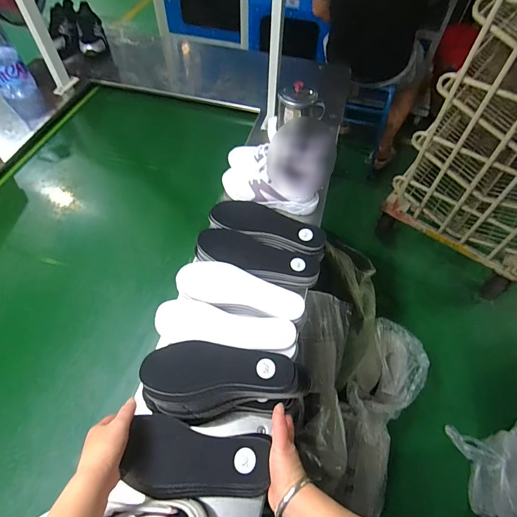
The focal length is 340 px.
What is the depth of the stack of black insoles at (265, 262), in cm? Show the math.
Endpoints: (197, 239), (318, 277)
Physical size ~ 24.9 cm
Size in pixels = sqrt((318 - 197)**2 + (277 - 239)**2) = 127 px
Depth = focal length * physical size / size in pixels = 340 * 24.9 / 127 = 66.7 cm
